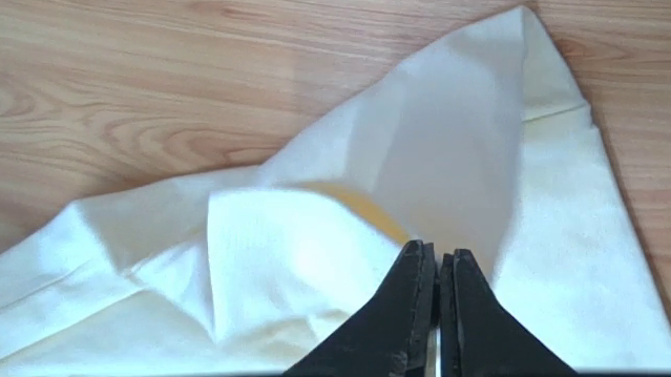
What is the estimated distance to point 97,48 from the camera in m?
0.35

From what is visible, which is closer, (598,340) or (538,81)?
(538,81)

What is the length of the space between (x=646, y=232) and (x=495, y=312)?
167mm

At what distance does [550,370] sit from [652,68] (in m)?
0.17

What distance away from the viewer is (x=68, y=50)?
0.36m

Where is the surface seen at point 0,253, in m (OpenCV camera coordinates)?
(-0.190, 0.037, 0.425)

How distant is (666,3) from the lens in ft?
0.68

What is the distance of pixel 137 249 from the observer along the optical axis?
0.38 metres

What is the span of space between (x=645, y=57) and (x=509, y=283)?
103 mm

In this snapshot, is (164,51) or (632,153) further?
(164,51)

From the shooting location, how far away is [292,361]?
0.35 meters

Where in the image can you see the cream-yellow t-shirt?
(300,230)

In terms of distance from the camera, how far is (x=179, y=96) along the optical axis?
1.089 feet

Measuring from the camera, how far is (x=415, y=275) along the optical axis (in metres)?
0.12

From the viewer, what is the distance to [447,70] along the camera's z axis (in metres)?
0.25

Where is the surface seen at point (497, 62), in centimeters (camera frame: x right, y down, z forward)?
(5.9, -4.6, 23.9)

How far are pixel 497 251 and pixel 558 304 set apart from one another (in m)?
0.03

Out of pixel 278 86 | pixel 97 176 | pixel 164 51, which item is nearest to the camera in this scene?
pixel 278 86
